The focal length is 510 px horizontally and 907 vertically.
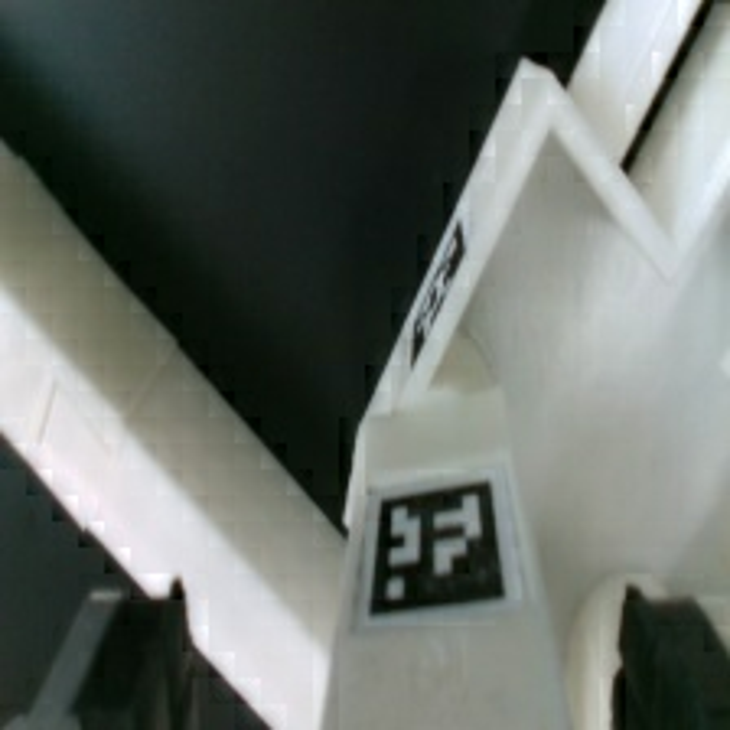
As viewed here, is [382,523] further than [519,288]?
No

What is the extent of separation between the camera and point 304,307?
14.0cm

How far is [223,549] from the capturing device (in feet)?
0.398

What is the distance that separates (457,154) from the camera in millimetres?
128

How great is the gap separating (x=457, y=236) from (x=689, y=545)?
0.084 meters

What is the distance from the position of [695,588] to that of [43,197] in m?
0.188

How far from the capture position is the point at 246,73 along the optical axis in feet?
0.424

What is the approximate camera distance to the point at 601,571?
145mm

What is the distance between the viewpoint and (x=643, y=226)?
10.1 centimetres

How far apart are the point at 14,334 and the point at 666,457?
0.527ft

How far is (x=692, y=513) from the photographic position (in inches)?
5.50

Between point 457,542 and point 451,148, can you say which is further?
point 451,148

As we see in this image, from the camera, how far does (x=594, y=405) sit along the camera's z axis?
5.35 inches

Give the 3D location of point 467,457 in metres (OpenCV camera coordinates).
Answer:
(0.018, 0.010, 0.096)

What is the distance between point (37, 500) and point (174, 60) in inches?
3.58

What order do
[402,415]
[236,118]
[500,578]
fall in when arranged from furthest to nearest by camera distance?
1. [236,118]
2. [402,415]
3. [500,578]

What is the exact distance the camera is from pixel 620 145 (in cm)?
10.8

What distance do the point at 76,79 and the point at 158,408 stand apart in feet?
0.175

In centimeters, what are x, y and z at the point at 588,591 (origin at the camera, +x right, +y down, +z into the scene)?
(6.2, 3.7, 14.7)

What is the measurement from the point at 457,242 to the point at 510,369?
0.032 m

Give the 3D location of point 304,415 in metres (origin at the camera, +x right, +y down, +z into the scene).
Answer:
(-0.019, 0.009, 0.146)

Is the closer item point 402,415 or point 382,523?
point 382,523

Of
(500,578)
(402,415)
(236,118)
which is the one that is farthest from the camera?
(236,118)
